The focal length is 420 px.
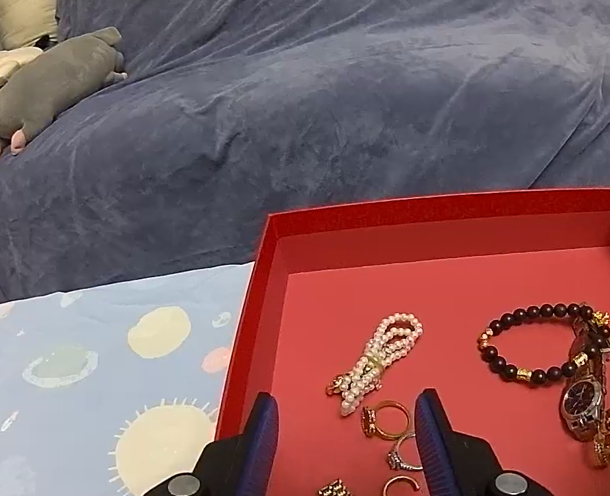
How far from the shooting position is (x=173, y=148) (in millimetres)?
735

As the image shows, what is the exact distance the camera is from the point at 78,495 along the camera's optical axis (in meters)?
0.182

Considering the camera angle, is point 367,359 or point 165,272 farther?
point 165,272

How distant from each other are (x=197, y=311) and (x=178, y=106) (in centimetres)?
58.2

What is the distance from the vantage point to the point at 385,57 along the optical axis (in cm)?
70.3

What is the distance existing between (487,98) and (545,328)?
21.38 inches

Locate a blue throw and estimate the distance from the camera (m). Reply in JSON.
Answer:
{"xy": [379, 45], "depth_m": 0.767}

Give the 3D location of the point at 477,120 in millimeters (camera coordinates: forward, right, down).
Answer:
(648, 280, -220)

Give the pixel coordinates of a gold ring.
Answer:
[384, 419]

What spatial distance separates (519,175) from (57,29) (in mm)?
1561

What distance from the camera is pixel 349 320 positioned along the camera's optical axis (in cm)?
24.6

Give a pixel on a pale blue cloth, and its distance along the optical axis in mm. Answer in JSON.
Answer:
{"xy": [22, 388], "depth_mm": 255}

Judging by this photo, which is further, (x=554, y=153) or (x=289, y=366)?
(x=554, y=153)

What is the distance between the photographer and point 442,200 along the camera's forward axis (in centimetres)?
24.6

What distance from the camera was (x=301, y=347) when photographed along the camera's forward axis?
23.7 centimetres

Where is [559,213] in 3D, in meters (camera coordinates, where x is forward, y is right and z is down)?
(0.238, 0.162, -0.027)

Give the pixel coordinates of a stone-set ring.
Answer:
[403,457]

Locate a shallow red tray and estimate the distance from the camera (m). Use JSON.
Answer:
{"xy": [270, 265], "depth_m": 0.249}

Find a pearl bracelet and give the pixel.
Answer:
(386, 354)

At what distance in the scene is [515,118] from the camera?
25.03 inches

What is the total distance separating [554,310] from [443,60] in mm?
600

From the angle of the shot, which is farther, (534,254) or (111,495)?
(534,254)

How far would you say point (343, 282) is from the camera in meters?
0.272
